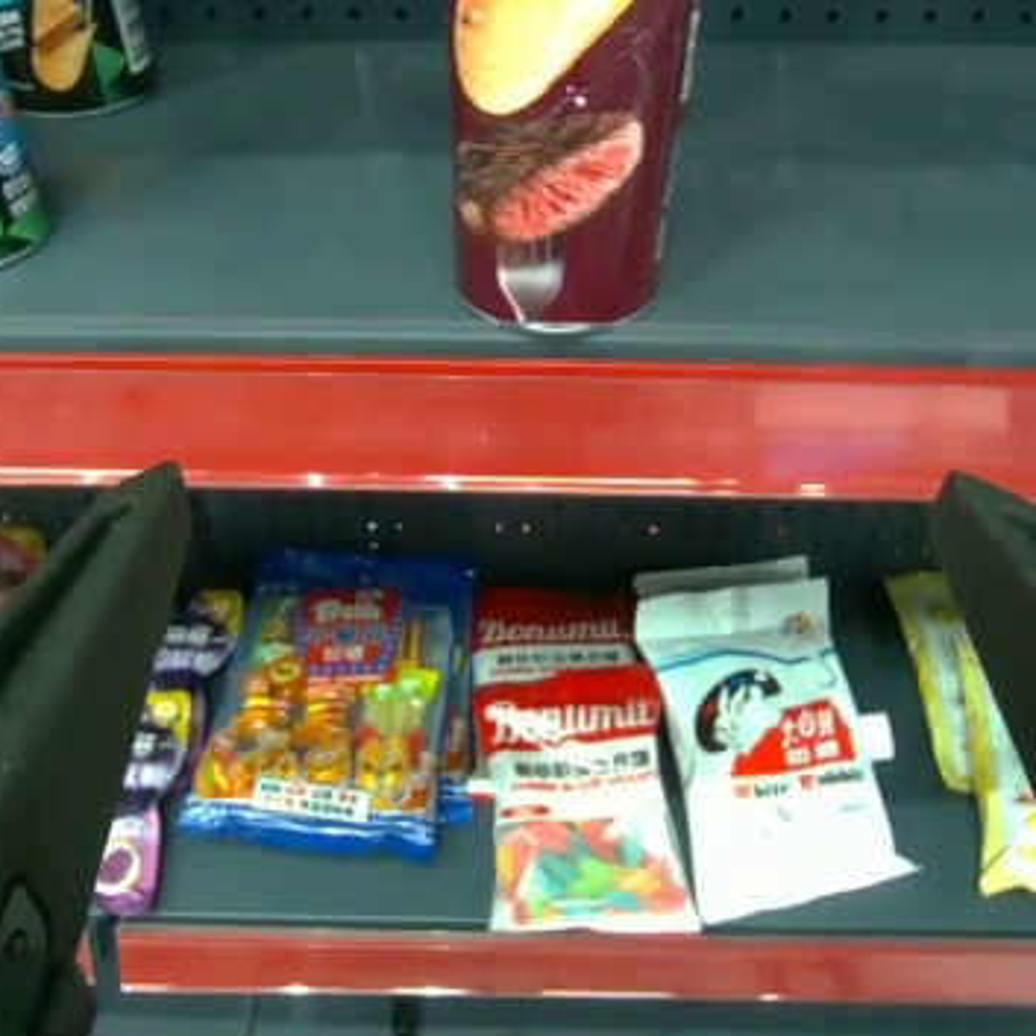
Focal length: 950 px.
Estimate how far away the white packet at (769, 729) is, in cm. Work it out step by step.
Actual size ≈ 21.1 cm
Edge pixels: (736, 588), (809, 899)
Apparent size = √((809 - 736)² + (899 - 588)²) = 319 px
Distance = focal length · actual size / apparent size = 950 · 21.1 / 319 = 62.8 cm
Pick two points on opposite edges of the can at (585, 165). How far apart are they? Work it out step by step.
Actual size ≈ 6.0 cm
Edge pixels: (456, 165), (670, 165)
Apparent size = 670 - 456 = 214 px
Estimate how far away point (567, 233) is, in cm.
26.3
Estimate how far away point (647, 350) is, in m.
0.28
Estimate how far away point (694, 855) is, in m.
0.60
